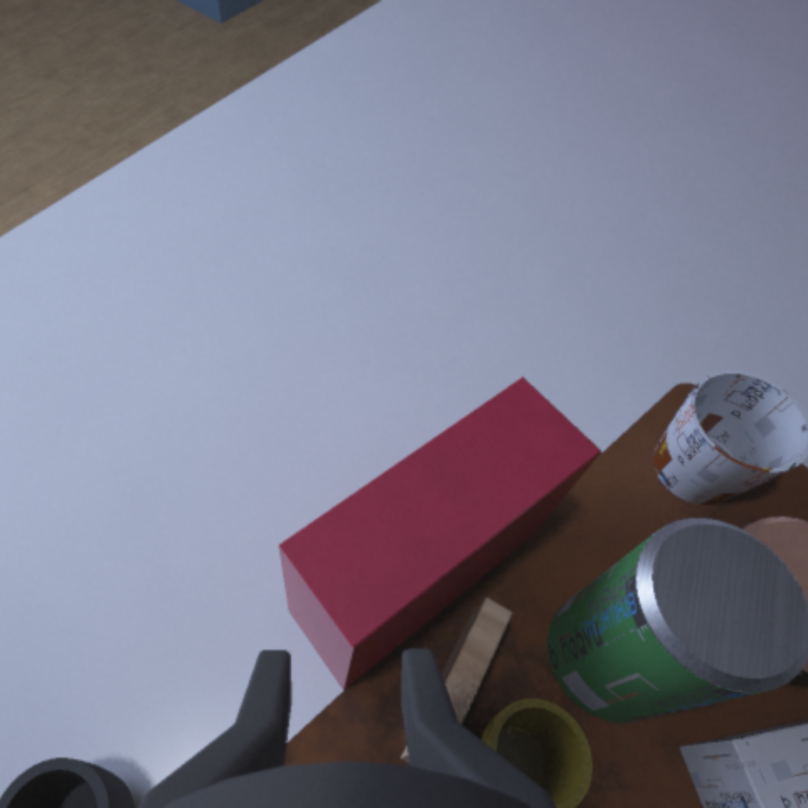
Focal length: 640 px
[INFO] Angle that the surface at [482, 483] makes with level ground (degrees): 0
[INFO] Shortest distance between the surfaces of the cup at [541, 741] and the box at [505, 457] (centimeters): 5.4
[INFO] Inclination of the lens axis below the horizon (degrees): 58
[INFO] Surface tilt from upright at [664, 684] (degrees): 0
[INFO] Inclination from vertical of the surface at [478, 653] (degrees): 90
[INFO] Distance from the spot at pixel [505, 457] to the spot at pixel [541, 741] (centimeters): 15.0
